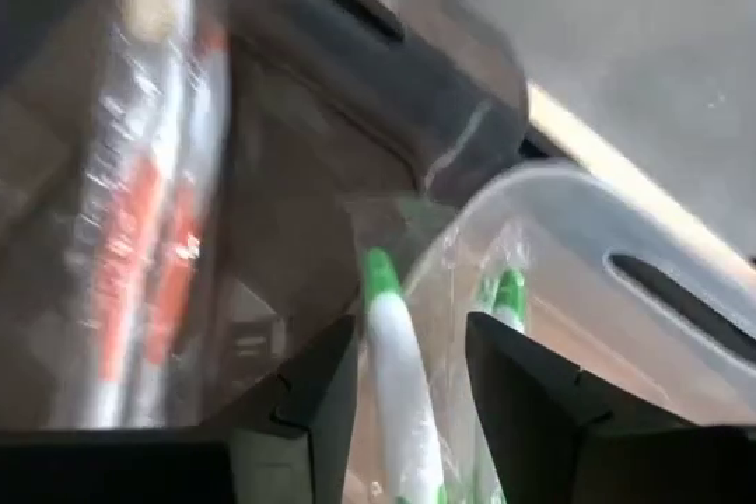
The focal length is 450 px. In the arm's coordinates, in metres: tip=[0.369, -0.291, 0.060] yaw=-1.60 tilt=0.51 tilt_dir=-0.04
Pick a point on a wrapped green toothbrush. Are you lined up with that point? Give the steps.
Wrapped green toothbrush: pixel (394, 349)
Where the gripper would land: (414, 330)
Error right in the picture: about -0.006 m
Error up in the picture: about -0.004 m
Picture right, in the arm's axes = (cos(yaw), sin(yaw)) = (cos(-1.60), sin(-1.60)) = (-0.029, -1.000)
Picture up, in the arm's axes = (-sin(yaw), cos(yaw)) = (1.000, -0.029)
Move = error right * picture right + error up * picture up = -0.006 * (-0.029, -1.000) + (-0.004) * (1.000, -0.029) = (-0.004, 0.006) m
Goal = tip + move = (0.369, -0.291) + (-0.004, 0.006) = (0.365, -0.285) m
Distance to move = sqrt((-0.004)^2 + 0.006^2) = 0.007 m
Lined up (within 0.02 m)? 0.007 < 0.02, so yes
